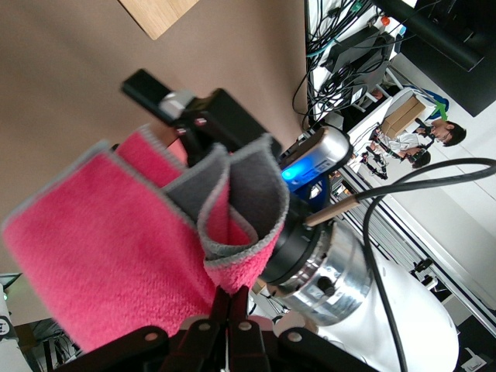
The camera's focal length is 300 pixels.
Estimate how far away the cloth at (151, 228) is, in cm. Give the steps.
Real size ≈ 16.2 cm
Edge pixels: (42, 299), (270, 153)
Size in the image = √((270 - 42)² + (299 - 153)²) = 271 px
Depth = focal length × real size / size in the image = 300 × 16.2 / 271 = 17.9 cm
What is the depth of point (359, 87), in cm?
123.0
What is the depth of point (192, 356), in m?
0.092
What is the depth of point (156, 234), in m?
0.188
